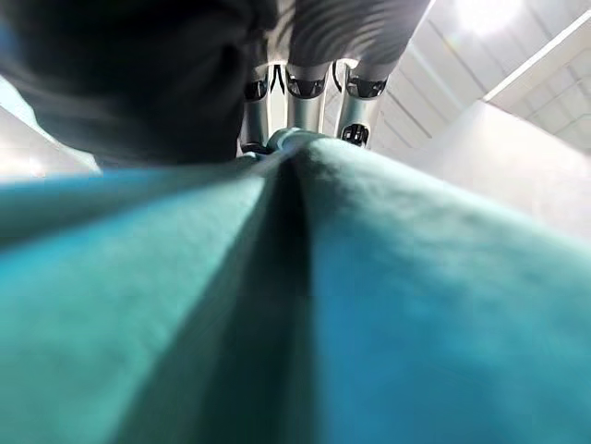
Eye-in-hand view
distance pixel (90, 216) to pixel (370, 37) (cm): 8.3
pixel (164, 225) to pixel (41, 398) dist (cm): 2.6
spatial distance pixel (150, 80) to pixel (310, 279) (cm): 5.3
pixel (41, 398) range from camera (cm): 2.6
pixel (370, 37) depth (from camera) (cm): 8.0
